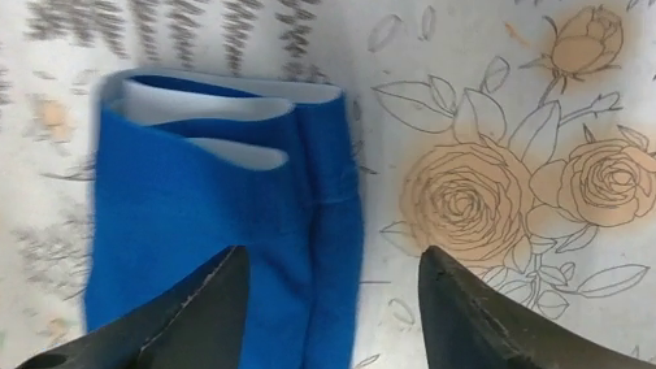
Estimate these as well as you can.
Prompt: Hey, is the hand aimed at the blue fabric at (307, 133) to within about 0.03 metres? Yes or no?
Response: yes

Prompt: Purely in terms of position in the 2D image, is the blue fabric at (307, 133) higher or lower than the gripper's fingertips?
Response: higher

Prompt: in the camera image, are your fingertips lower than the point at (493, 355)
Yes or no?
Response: no

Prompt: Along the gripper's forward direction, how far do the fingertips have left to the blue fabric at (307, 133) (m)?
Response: approx. 0.03 metres

